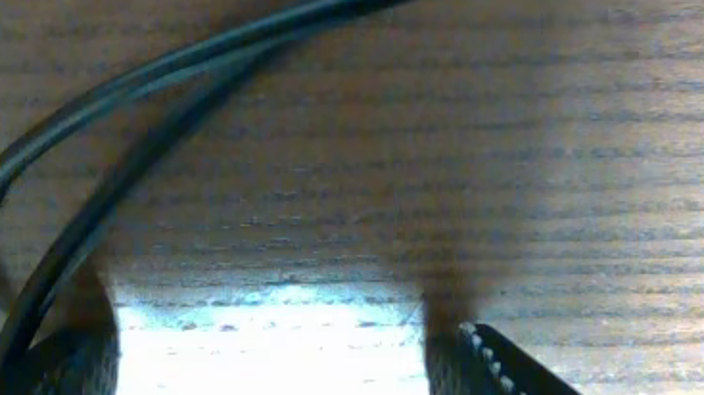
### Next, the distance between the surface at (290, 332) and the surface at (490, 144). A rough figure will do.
Roughly 0.04 metres in a straight line.

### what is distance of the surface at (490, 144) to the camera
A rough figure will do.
That's 0.09 metres.

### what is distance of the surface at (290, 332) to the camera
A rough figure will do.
Looks like 0.10 metres.

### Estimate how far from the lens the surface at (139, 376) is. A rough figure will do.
About 0.10 metres from the camera.

